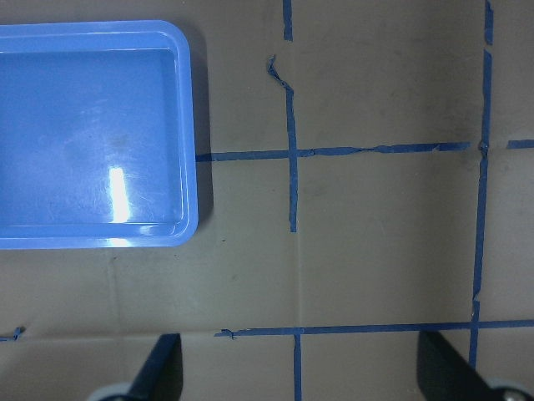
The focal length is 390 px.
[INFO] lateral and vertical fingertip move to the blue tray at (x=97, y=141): Left by 23 centimetres, then up by 9 centimetres
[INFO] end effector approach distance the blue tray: 34 centimetres
